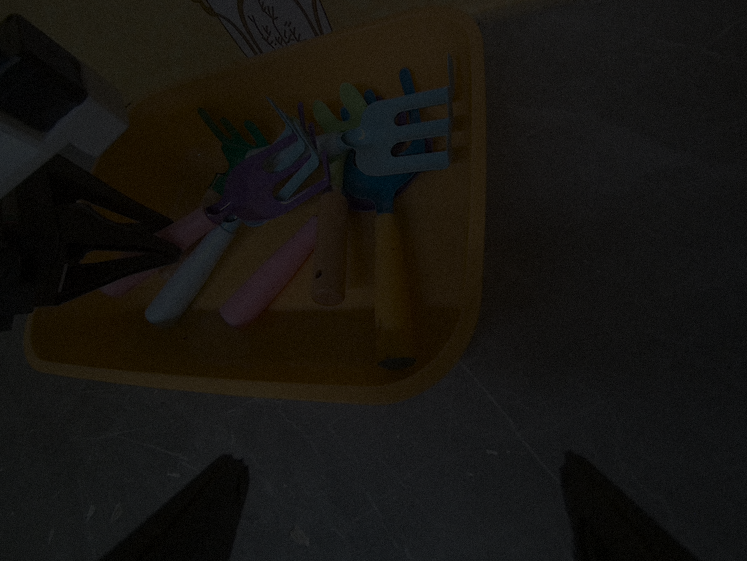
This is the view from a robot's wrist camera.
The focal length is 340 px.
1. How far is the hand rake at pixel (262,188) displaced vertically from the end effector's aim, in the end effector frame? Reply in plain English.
Should be 0.033 m up.
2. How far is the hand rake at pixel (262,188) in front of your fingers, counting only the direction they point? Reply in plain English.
About 0.194 m, forward only.
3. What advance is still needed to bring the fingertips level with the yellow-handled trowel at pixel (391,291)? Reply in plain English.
About 0.126 m, forward only.
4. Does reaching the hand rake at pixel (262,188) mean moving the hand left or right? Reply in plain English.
left
